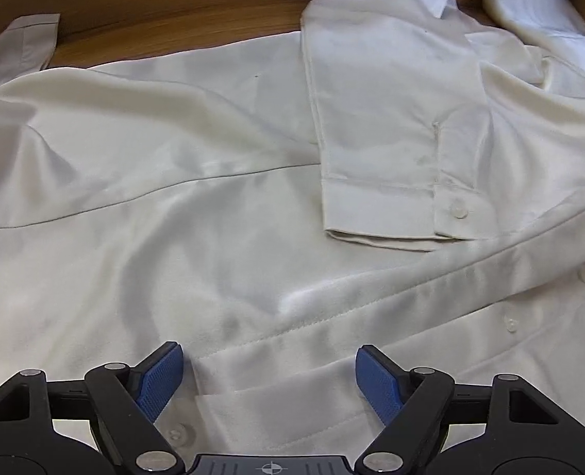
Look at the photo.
Between point (196, 332) and point (231, 117), the lens is nearest to point (196, 332).
Along the camera's viewing axis, point (109, 172) is 19.7cm out.
As far as I can tell, point (226, 249) is 18.5cm from the camera.
The depth of point (338, 323) is 17.2cm.
From where the picture was taken, point (28, 234) is about 17.2cm away.
